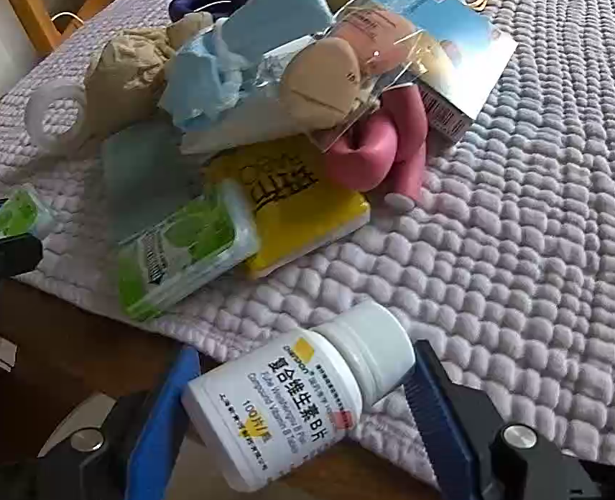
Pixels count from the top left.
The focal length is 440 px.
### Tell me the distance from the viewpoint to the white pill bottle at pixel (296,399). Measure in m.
~0.093 metres

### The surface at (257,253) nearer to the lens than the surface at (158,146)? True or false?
True

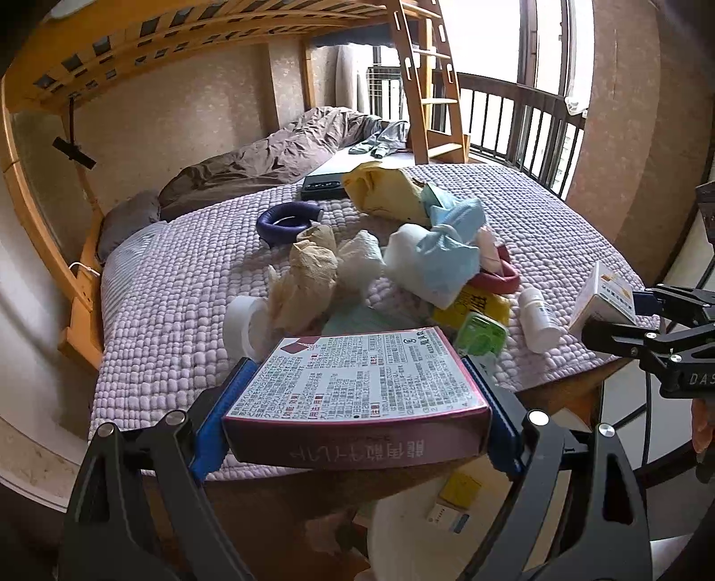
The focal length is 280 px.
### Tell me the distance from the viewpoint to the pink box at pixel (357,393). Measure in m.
~0.085 metres

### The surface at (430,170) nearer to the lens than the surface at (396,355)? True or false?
False

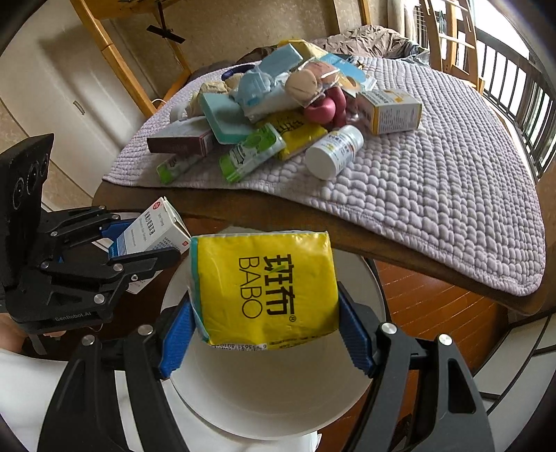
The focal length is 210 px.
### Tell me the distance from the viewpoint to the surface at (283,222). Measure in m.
~0.192 metres

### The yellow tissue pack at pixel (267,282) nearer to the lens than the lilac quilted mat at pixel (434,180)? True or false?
True

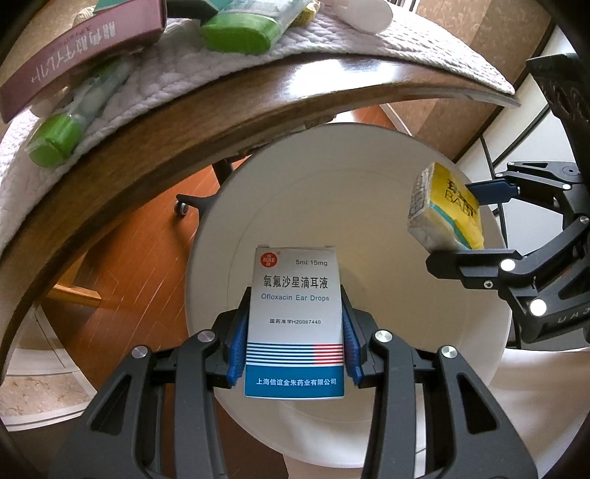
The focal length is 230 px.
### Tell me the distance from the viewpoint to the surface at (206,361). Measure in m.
~0.068 metres

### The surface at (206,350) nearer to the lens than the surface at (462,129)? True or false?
True

